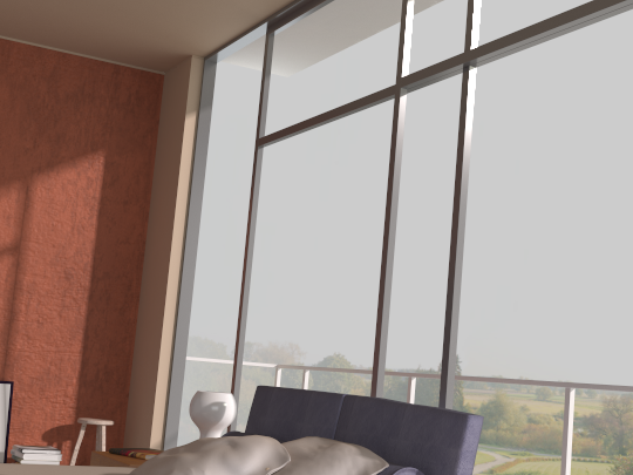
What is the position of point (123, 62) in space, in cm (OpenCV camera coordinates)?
(-140, -127, 764)

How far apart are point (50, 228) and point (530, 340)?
17.2 metres

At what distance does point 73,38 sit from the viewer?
717 centimetres

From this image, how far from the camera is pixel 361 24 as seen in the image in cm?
633

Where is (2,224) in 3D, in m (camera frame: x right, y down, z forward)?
(-2.12, -0.09, 7.18)

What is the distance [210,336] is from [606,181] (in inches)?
387

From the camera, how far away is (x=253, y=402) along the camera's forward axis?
4748 mm

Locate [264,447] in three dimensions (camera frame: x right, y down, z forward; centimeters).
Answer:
(-18, 73, 363)

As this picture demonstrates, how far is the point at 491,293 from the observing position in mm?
23365

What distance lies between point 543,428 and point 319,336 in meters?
5.48

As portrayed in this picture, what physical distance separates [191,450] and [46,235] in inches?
153

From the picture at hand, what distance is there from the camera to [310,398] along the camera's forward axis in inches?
169

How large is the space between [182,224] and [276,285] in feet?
57.0

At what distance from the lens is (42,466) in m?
4.27

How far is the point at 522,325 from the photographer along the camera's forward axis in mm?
23117

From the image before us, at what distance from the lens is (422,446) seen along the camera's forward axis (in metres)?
3.46

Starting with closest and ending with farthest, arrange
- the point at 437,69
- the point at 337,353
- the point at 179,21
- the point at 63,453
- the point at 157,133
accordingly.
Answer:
the point at 437,69, the point at 179,21, the point at 63,453, the point at 157,133, the point at 337,353

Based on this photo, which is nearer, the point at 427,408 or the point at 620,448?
the point at 427,408

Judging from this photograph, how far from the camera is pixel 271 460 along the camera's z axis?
357cm

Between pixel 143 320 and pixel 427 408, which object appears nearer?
pixel 427 408

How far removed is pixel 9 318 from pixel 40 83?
1641mm

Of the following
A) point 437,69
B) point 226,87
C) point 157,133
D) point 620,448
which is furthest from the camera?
point 226,87
